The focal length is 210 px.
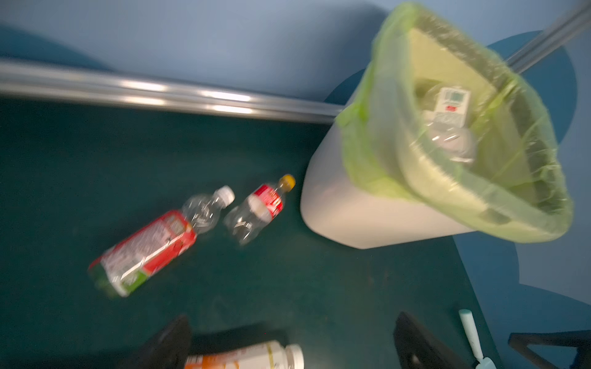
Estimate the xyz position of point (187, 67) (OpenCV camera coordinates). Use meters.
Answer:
(-0.171, -0.201, 0.336)

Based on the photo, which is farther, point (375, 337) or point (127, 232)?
point (375, 337)

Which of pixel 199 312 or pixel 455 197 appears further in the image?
pixel 199 312

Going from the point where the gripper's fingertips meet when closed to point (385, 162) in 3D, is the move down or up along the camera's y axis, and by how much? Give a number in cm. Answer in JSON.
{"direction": "up", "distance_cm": 8.5}

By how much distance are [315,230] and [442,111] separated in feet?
0.894

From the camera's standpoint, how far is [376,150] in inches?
8.23

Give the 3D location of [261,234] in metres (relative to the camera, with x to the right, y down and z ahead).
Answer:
(-0.060, 0.062, 0.401)

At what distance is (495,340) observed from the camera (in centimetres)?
53.3

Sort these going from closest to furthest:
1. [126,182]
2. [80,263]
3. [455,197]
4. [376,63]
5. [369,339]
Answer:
[455,197]
[376,63]
[80,263]
[126,182]
[369,339]

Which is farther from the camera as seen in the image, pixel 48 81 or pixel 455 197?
pixel 48 81

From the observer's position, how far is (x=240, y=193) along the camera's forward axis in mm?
411

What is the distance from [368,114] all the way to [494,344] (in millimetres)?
688

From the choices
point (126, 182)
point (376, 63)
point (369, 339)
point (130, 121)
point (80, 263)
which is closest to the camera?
point (376, 63)

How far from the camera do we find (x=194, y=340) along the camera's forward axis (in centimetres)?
31.5

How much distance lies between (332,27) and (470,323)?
0.664 metres

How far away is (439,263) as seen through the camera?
1.785 ft

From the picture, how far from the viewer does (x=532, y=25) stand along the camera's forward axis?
0.415 m

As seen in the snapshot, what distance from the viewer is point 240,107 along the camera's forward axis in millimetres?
384

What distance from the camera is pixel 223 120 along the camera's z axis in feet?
1.469

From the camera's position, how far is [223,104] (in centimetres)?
37.1

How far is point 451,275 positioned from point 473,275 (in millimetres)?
82

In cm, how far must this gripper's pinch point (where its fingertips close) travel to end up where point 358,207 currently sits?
21.7

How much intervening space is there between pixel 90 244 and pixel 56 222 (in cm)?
5.5

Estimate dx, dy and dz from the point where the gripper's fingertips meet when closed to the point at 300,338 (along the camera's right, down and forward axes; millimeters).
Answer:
(15, 179, 275)

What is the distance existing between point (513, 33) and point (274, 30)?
1.639ft

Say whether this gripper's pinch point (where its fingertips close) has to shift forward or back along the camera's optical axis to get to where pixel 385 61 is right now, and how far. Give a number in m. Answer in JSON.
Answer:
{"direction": "forward", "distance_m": 0.092}

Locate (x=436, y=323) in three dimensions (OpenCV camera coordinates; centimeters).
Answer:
(33.9, 26.9, 48.2)
